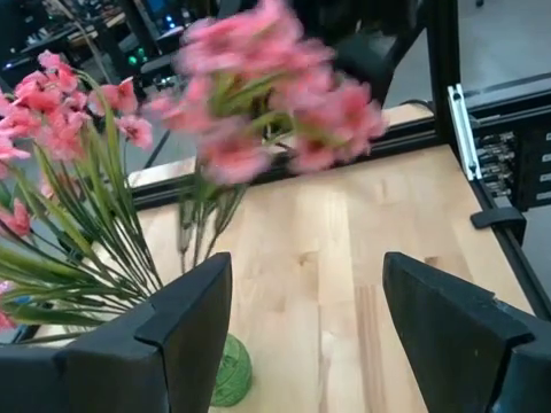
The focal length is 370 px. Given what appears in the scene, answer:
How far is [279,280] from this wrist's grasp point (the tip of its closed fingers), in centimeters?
44.4

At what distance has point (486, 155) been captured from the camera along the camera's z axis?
671 mm

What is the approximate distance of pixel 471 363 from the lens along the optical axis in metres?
0.07

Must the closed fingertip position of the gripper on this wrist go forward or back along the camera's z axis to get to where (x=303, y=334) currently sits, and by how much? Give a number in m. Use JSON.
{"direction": "forward", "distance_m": 0.352}

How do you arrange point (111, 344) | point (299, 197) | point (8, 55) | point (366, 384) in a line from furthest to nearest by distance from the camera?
point (8, 55) > point (299, 197) > point (366, 384) > point (111, 344)

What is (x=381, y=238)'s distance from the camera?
1.786 feet

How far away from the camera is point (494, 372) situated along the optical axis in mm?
61

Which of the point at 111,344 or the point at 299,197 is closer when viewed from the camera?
the point at 111,344

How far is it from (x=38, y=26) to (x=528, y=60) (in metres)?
4.69

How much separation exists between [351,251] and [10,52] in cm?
507.8

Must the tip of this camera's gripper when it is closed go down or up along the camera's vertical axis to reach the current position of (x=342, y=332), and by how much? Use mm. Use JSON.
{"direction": "down", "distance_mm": 131}

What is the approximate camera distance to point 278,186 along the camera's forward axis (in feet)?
2.42

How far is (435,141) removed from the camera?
669mm

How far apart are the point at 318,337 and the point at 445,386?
39.5 centimetres

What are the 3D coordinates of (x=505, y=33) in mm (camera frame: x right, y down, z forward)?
(1857, -1394, 2994)

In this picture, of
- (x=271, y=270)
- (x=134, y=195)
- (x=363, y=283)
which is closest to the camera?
(x=363, y=283)

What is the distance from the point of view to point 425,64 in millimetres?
658

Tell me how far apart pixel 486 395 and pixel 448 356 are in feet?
0.04

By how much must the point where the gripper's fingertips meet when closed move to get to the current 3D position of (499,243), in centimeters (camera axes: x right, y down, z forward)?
(27.5, 2.7, 36.0)

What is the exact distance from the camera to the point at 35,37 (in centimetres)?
407.4

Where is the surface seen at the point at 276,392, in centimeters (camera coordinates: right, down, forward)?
(0.1, 21.0, 41.5)

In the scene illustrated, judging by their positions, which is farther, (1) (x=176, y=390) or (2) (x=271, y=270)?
(2) (x=271, y=270)

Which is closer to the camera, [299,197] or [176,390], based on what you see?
[176,390]

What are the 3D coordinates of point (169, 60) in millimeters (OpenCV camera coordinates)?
(-379, -522, 1325)

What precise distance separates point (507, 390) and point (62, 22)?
5103 millimetres

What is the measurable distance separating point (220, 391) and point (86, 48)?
4736mm

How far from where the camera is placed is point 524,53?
2654mm
